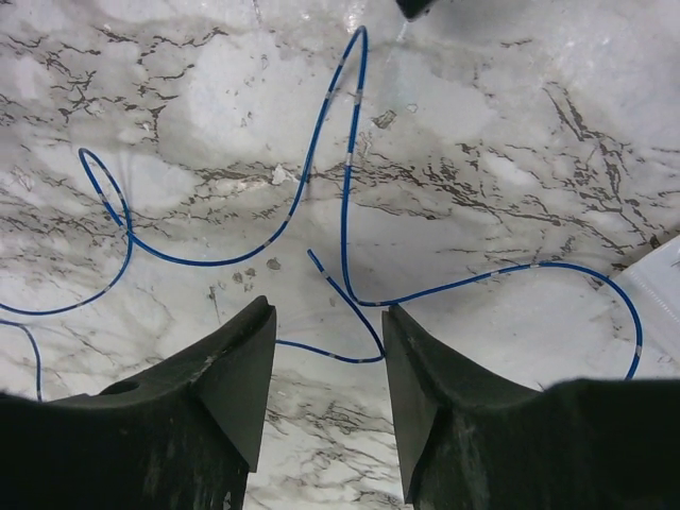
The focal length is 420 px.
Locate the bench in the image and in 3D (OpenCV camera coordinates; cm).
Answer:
(531, 158), at (6.1, -3.2, 13.3)

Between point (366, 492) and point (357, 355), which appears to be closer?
point (357, 355)

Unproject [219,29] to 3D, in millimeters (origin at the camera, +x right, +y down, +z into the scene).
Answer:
(-42, -77, 139)

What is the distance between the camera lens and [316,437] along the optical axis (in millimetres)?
209

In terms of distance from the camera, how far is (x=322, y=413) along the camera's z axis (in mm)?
201

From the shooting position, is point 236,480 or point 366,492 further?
point 366,492

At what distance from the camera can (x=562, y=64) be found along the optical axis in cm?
12.1

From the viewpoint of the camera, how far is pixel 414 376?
0.083 m

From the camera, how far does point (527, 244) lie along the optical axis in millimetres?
145

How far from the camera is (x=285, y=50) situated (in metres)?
0.137

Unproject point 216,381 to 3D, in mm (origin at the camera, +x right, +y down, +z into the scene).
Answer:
(-27, 26, 87)

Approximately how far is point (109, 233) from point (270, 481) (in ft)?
0.518

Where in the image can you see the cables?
(345,191)

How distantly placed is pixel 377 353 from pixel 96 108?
0.151m

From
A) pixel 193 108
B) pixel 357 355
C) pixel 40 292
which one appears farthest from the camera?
pixel 40 292

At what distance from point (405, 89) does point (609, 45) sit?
0.058m

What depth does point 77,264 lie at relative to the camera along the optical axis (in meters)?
0.198

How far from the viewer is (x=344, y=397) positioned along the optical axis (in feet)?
0.634
